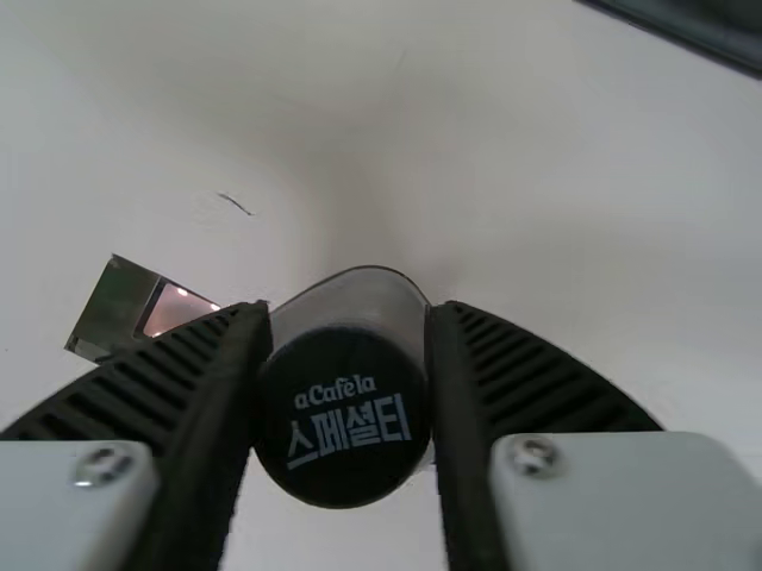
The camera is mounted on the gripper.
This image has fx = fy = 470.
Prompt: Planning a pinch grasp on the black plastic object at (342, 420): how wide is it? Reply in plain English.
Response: 36 millimeters

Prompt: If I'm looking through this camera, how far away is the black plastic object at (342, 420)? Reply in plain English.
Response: 97 millimeters from the camera.

